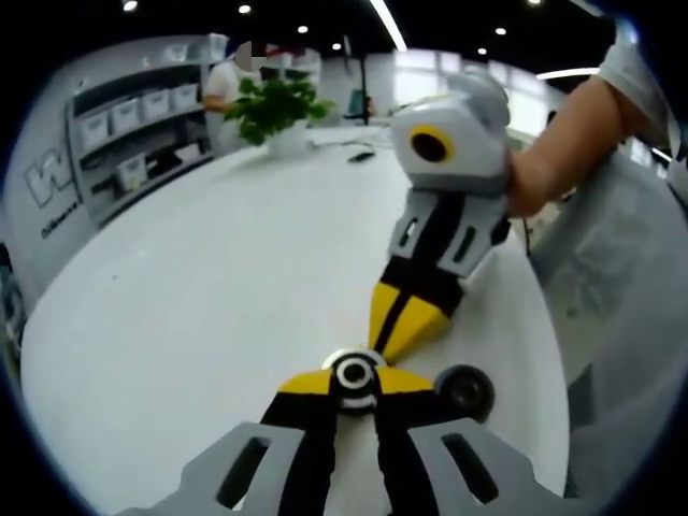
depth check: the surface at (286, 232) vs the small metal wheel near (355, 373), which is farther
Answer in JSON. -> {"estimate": "surface at (286, 232)"}
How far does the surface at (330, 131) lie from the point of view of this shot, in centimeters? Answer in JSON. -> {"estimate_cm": 122.5}
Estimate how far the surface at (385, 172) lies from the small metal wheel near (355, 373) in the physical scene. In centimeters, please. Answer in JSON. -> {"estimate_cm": 44.5}
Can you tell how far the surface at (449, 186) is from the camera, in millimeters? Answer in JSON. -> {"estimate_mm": 139}
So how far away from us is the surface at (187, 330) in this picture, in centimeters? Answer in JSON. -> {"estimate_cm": 16.3}
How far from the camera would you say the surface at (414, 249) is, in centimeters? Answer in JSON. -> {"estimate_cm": 14.9}
